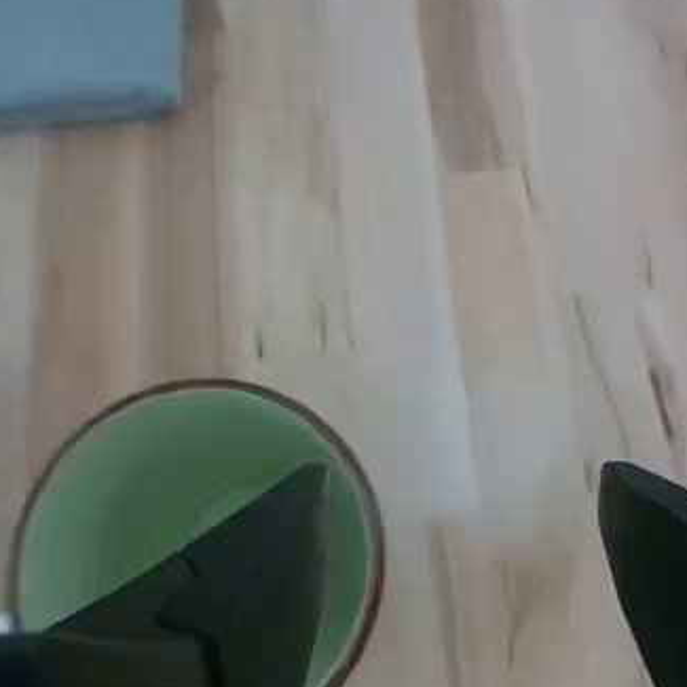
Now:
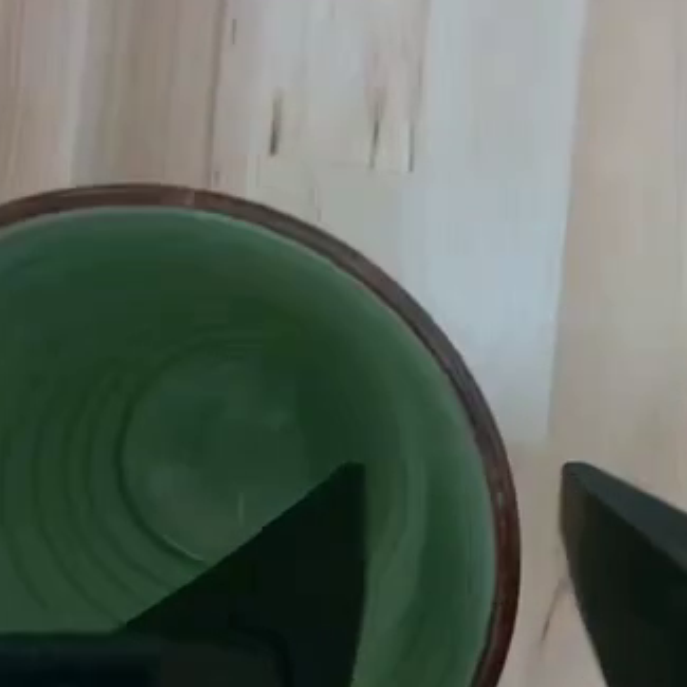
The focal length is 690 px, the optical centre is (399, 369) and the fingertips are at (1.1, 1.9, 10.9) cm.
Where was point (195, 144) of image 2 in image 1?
[211, 358]
